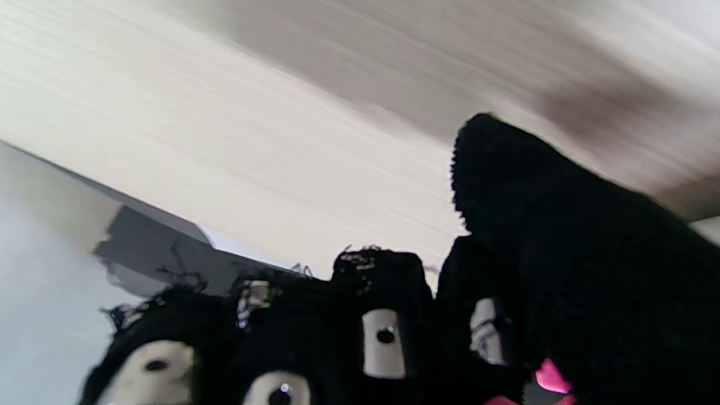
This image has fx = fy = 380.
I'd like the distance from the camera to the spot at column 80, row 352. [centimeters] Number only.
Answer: 38.7
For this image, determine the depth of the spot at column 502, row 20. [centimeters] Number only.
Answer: 8.2
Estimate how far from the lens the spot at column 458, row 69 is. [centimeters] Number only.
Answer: 9.7
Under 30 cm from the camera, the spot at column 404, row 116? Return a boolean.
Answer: true
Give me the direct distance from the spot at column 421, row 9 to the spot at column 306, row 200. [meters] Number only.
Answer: 0.139
